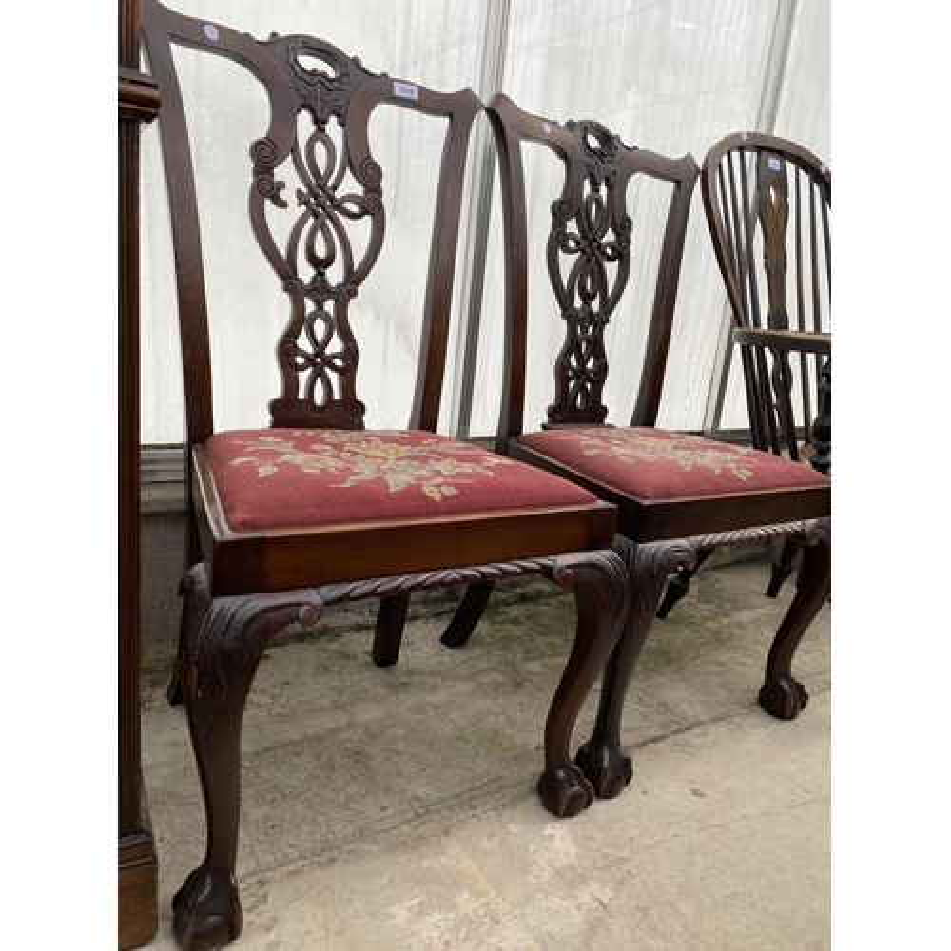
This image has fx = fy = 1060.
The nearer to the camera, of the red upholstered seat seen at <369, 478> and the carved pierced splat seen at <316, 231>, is the red upholstered seat.
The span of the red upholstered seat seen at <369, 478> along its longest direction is 0.45 metres.
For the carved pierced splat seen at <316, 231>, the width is 0.18 metres.
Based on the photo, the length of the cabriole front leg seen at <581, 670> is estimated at 0.34 metres.
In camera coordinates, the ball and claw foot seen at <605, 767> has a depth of 1.44 metres.
